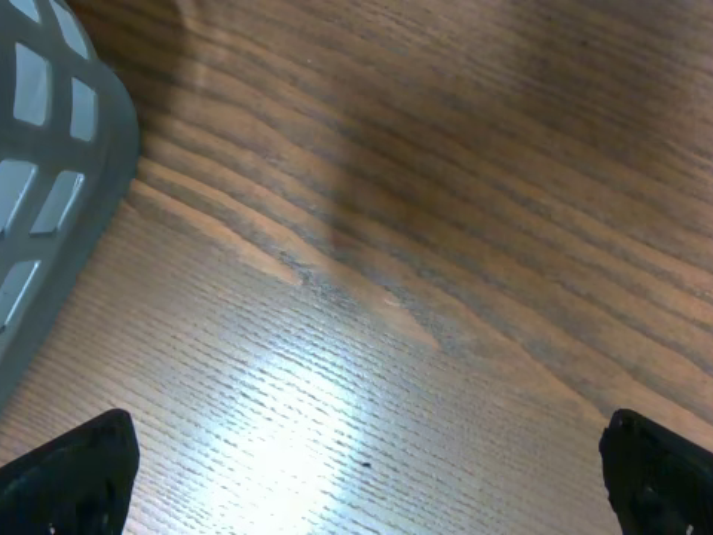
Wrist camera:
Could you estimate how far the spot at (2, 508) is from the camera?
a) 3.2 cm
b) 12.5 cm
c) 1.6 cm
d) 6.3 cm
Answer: d) 6.3 cm
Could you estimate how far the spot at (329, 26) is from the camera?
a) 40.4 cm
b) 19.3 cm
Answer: b) 19.3 cm
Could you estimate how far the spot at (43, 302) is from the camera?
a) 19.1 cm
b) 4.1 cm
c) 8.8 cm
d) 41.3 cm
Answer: a) 19.1 cm
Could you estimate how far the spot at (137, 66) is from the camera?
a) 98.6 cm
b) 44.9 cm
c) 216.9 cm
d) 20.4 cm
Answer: d) 20.4 cm
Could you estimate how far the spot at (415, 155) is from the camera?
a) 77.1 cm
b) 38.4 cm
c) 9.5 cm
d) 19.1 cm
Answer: d) 19.1 cm
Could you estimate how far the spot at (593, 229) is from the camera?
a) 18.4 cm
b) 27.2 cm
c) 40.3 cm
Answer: a) 18.4 cm
